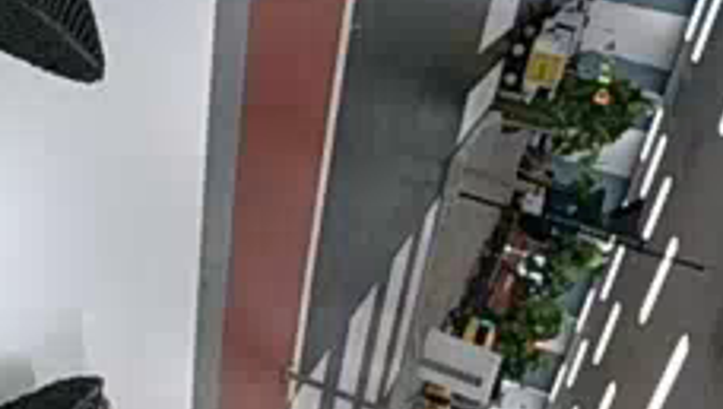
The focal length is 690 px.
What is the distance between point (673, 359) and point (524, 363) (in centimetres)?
412.4

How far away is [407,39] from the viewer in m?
4.032

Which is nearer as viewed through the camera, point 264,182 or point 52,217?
point 52,217

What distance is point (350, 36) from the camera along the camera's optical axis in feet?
10.218

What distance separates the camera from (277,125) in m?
2.623

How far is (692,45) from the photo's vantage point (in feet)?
41.529

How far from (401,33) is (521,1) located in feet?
17.024

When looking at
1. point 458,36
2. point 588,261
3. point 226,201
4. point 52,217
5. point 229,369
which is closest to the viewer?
point 52,217

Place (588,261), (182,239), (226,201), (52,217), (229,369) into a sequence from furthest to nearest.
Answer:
(588,261) → (229,369) → (226,201) → (182,239) → (52,217)

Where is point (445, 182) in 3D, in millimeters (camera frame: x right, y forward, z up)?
(849, 6973, 221)

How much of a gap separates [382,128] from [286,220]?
1282 mm

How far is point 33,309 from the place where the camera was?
36.6 centimetres

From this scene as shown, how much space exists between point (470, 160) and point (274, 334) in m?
4.741

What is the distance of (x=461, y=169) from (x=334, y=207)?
374.7 cm

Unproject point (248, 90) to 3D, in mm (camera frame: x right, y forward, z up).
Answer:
(-375, 2308, 380)

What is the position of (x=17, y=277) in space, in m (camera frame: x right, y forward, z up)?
(-0.175, 0.347, -0.037)

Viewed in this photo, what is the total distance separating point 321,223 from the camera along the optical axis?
11.507 feet

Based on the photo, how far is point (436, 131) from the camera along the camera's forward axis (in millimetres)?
5753

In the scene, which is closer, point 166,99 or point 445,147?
point 166,99

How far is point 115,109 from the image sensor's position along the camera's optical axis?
1.258 feet

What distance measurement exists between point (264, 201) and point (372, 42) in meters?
1.173

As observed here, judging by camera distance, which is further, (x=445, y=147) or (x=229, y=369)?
(x=445, y=147)

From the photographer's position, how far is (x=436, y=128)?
5722 mm
